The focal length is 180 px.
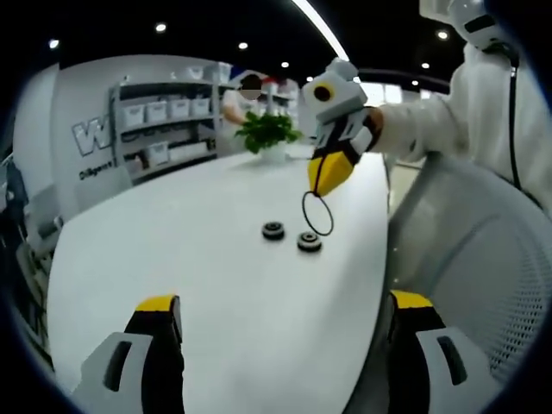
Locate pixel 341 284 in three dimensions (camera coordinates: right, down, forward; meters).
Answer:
(0.082, 0.101, 0.228)

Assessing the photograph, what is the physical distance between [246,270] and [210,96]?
3007 mm

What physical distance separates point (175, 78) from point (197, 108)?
557 millimetres

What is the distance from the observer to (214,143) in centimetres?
286.3

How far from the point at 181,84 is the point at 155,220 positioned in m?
2.33

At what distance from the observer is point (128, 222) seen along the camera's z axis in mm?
412

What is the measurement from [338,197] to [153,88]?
2.54 meters

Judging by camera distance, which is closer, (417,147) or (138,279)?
(138,279)

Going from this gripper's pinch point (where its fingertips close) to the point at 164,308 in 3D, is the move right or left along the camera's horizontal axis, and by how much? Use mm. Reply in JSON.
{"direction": "left", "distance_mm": 68}

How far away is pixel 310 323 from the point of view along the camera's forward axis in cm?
17.7

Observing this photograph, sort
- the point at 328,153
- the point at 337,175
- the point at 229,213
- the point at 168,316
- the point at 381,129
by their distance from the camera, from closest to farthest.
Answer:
the point at 168,316, the point at 337,175, the point at 328,153, the point at 381,129, the point at 229,213

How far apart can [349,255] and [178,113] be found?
2458 mm

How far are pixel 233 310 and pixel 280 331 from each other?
0.06 meters

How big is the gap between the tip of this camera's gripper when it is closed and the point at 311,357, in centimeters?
9.4

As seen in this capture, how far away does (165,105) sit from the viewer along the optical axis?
5.356 feet

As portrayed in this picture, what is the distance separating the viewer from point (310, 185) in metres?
0.19

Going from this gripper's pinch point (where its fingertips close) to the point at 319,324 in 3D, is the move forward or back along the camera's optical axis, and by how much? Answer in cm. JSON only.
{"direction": "forward", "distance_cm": 5.8}

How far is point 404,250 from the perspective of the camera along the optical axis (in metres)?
0.28

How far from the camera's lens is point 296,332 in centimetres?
16.7

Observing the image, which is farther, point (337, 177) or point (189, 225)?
point (189, 225)

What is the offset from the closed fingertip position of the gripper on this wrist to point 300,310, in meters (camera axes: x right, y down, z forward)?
(0.020, 0.060, 0.079)

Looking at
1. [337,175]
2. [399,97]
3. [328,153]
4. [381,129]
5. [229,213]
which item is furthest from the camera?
[399,97]

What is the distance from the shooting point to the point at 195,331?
161 millimetres

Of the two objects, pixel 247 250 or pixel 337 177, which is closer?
pixel 337 177

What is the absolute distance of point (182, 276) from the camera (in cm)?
24.3

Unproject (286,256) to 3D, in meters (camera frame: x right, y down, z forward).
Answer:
(0.009, 0.074, 0.290)

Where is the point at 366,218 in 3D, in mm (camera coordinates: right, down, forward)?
(198, 18, 391)
